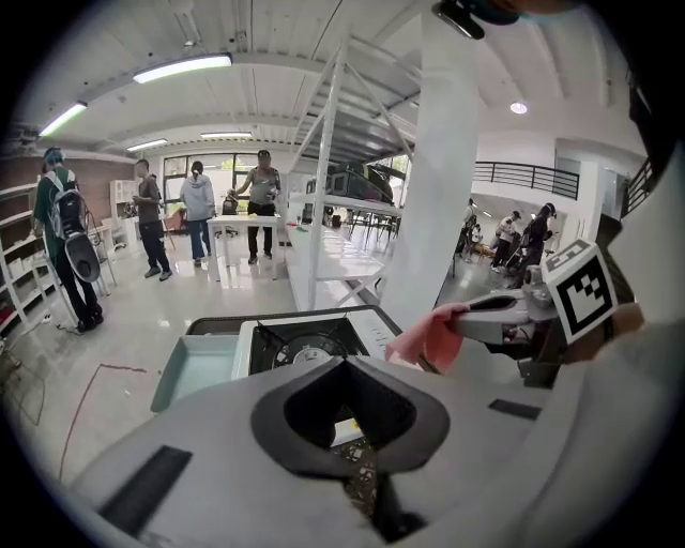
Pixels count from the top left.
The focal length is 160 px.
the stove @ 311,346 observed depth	29.3 cm
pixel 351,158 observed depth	125.6 cm
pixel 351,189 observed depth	80.4 cm
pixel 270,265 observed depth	235.3 cm
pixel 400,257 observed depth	82.4 cm
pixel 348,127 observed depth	69.9 cm
